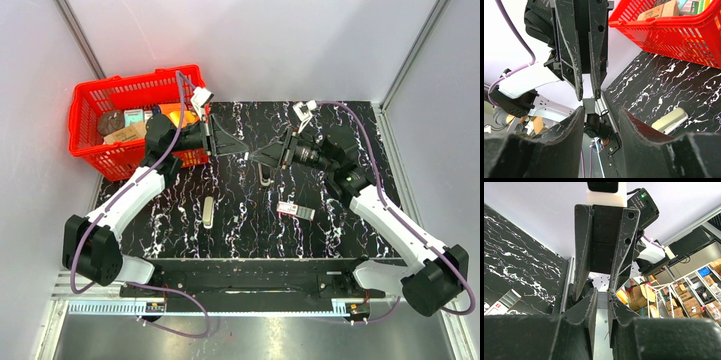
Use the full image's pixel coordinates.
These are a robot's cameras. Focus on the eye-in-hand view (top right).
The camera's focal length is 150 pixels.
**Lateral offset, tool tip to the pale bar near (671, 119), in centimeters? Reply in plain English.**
To be in line with the pale bar near (671, 119), the fingertips should slide 19.6 centimeters to the right.

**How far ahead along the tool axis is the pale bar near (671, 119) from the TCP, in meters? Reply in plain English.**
Along where the gripper points, the separation between its tips and the pale bar near (671, 119) is 0.122 meters.

